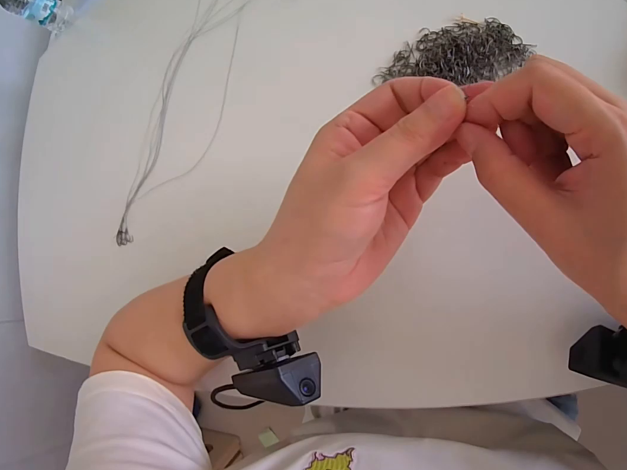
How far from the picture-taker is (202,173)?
1.085 ft

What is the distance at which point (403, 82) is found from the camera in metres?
0.163

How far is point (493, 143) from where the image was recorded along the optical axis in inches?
5.18

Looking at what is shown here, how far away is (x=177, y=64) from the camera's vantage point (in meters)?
0.349

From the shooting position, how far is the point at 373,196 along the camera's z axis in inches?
5.92

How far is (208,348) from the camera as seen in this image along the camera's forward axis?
20.5cm

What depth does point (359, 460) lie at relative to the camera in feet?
0.696

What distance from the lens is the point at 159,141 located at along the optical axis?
0.356 meters

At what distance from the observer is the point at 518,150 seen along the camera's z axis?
0.438ft

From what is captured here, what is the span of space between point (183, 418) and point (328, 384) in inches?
4.57

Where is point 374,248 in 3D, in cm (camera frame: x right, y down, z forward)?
(3.2, 0.7, 18.8)

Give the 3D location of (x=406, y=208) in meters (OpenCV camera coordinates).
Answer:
(0.052, -0.015, 0.196)

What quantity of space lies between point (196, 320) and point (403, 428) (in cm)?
21.6

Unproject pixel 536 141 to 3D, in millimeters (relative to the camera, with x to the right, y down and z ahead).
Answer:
(99, -41, 135)

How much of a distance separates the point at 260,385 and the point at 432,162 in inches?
6.89
